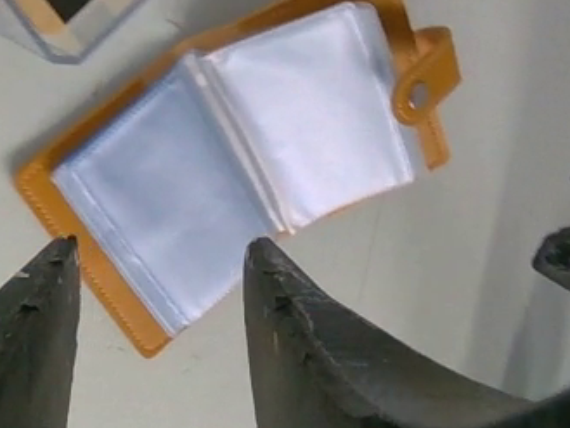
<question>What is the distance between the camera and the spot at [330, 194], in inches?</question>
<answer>12.0</answer>
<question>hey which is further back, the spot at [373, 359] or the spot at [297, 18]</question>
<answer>spot at [297, 18]</answer>
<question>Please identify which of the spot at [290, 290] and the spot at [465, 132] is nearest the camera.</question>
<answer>spot at [290, 290]</answer>
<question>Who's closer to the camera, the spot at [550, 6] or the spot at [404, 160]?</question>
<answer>spot at [404, 160]</answer>
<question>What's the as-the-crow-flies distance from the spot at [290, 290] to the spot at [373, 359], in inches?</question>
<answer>1.1</answer>
